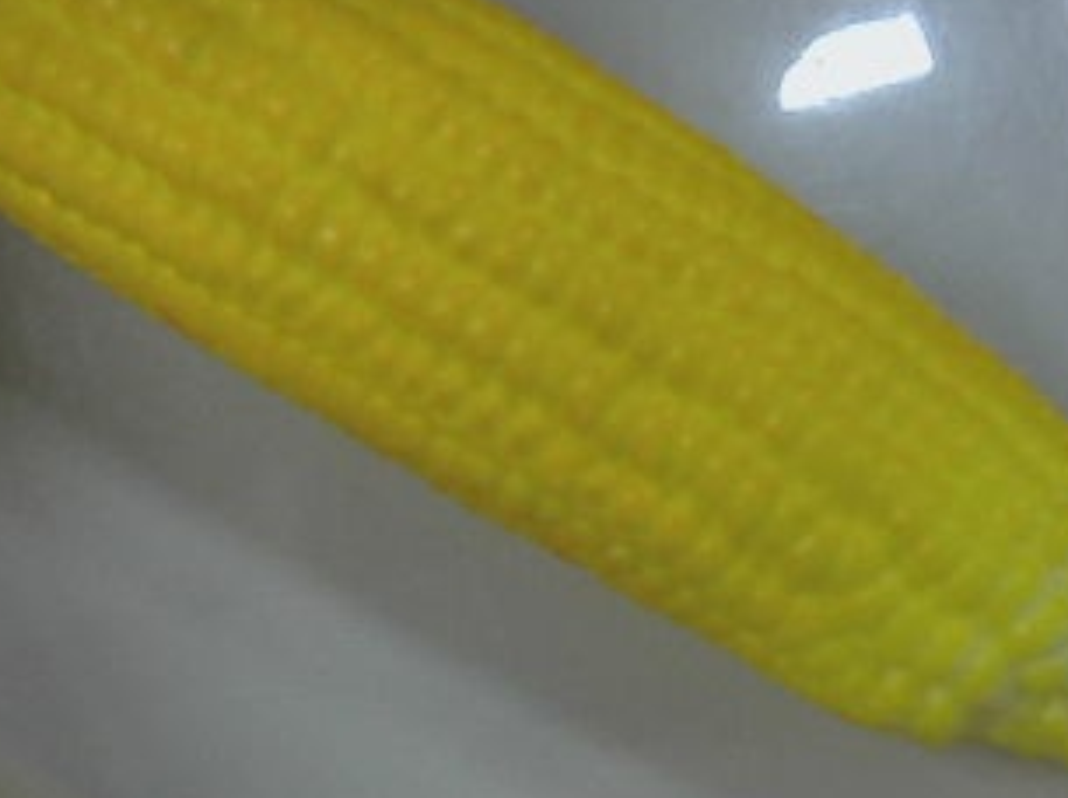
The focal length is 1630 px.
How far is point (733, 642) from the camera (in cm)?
16.3
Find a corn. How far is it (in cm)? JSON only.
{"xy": [103, 19], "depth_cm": 16.1}
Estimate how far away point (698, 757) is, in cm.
18.7
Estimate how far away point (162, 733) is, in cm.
19.8
